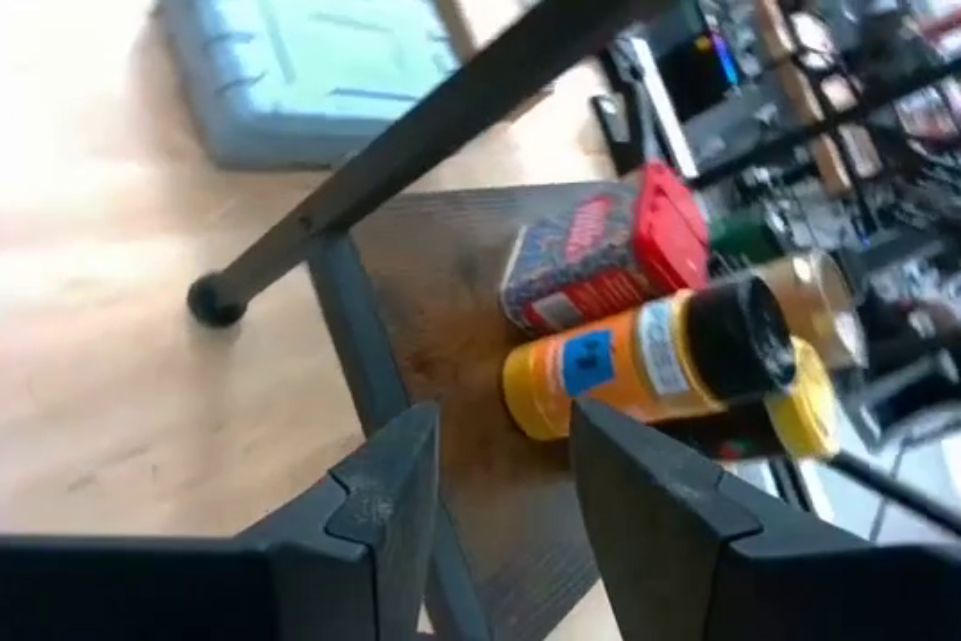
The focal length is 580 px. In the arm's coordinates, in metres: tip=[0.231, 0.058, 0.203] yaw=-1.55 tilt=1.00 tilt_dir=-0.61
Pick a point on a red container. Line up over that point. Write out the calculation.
Red container: at (605, 256)
Where the gripper would land: (145, 505)
Error right in the image ~ 0.112 m
Error up in the image ~ 0.095 m
Image right, in the arm's axes = (cos(yaw), sin(yaw)) = (cos(-1.55), sin(-1.55)) = (0.021, -1.000)
Image up, in the arm's axes = (-sin(yaw), cos(yaw)) = (1.000, 0.021)
Move = error right * image right + error up * image up = 0.112 * (0.021, -1.000) + 0.095 * (1.000, 0.021) = (0.097, -0.110) m
New position = tip + move = (0.231, 0.058) + (0.097, -0.110) = (0.328, -0.052) m
Distance to move = sqrt(0.097**2 + (-0.110)**2) = 0.147 m
Lined up before moving (within 0.02 m)? 0.147 >= 0.02, so no
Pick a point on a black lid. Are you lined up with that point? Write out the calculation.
Black lid: at (736, 321)
Where the gripper would land: (145, 505)
Error right in the image ~ 0.116 m
Error up in the image ~ 0.053 m
Image right, in the arm's axes = (cos(yaw), sin(yaw)) = (cos(-1.55), sin(-1.55)) = (0.021, -1.000)
Image up, in the arm's axes = (-sin(yaw), cos(yaw)) = (1.000, 0.021)
Move = error right * image right + error up * image up = 0.116 * (0.021, -1.000) + 0.053 * (1.000, 0.021) = (0.055, -0.115) m
New position = tip + move = (0.231, 0.058) + (0.055, -0.115) = (0.286, -0.057) m
Distance to move = sqrt(0.055**2 + (-0.115)**2) = 0.127 m
Lined up (within 0.02 m)? 0.127 >= 0.02, so no
